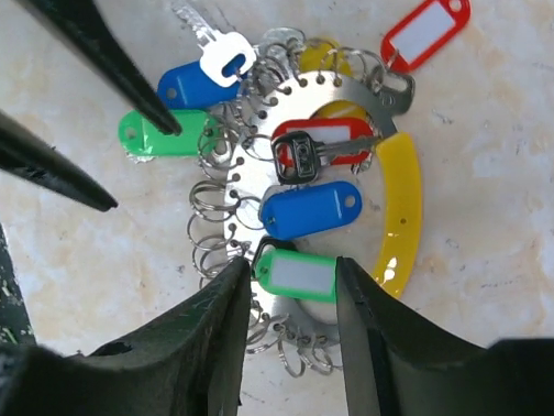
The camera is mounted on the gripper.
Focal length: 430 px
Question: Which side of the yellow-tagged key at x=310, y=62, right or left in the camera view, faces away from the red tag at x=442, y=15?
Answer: left

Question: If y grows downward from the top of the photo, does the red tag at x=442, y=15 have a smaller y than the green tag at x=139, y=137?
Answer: yes

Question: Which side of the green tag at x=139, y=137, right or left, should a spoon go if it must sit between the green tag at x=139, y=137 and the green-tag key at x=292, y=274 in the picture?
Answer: right

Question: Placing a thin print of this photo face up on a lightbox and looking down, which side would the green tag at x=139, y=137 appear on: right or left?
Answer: left

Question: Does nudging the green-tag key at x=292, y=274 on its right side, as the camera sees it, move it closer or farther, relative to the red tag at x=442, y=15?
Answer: farther

